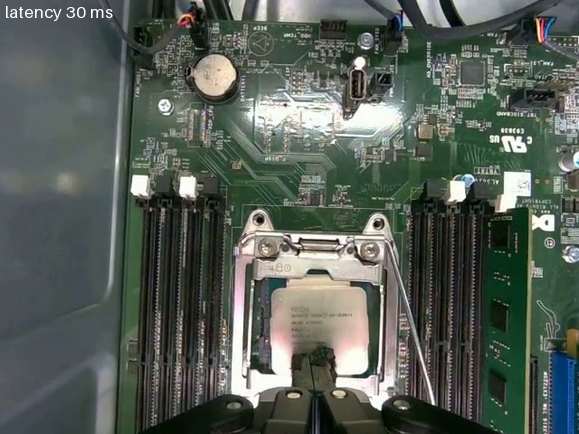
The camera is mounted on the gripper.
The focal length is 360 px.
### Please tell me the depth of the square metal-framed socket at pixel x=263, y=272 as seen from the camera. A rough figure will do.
163 mm

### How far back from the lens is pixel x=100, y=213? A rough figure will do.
152 mm

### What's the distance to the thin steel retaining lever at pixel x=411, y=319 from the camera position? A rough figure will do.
165 mm

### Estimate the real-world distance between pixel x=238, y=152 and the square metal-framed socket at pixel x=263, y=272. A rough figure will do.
58 mm

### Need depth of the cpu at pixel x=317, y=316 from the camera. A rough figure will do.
155 mm

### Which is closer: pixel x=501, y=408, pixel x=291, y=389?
pixel x=291, y=389

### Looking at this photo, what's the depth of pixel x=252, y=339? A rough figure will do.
164 mm

